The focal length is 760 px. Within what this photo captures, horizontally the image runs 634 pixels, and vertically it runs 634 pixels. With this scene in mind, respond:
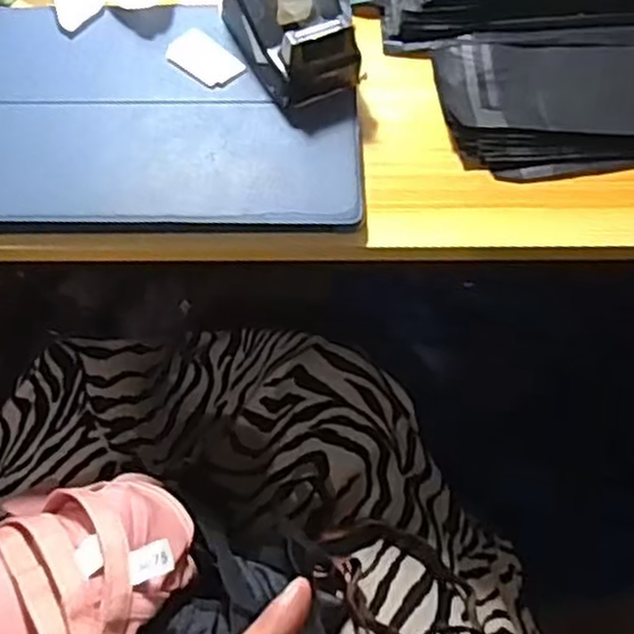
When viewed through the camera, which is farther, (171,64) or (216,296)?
(216,296)

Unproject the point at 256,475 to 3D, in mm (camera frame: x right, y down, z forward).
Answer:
(-48, 113, 576)

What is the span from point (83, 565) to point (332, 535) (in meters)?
0.190

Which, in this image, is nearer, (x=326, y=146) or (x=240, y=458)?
(x=326, y=146)

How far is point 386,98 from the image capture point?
1.441 feet

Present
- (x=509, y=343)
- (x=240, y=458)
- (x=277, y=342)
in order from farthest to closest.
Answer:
1. (x=509, y=343)
2. (x=277, y=342)
3. (x=240, y=458)

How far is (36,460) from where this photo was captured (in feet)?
1.670

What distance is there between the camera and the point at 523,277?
76.9 cm

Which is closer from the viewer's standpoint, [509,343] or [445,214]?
[445,214]

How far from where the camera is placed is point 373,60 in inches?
17.73

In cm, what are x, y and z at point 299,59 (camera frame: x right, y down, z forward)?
(-1.0, -13.8, 39.3)

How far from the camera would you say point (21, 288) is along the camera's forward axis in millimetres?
1076

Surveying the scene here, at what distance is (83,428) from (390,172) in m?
0.274

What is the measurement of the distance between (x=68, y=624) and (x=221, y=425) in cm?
28.0

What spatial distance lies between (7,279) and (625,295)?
79.6cm

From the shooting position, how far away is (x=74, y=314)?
111.1 centimetres

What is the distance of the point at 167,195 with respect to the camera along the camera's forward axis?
39.4 centimetres

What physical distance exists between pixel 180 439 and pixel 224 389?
6.7 cm

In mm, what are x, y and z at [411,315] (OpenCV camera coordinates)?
(94, -6, 827)

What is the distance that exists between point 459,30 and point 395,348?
17.68 inches

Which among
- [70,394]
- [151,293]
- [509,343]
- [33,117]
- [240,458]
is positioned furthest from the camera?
[151,293]

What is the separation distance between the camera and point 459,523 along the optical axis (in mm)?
560

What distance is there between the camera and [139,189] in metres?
0.394
